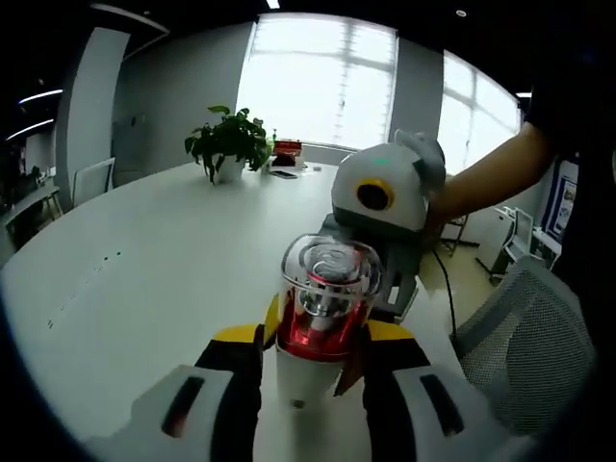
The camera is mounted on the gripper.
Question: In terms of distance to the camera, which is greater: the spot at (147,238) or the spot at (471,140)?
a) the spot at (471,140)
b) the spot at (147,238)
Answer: a

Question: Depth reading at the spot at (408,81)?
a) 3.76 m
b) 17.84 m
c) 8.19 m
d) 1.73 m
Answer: d

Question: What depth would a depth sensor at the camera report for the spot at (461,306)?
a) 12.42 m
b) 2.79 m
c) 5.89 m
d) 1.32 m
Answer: d

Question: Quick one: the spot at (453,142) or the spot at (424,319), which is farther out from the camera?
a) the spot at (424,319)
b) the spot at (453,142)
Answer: b

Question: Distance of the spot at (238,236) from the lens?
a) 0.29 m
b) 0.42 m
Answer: b

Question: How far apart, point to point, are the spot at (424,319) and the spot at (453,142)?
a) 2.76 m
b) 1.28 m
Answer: a

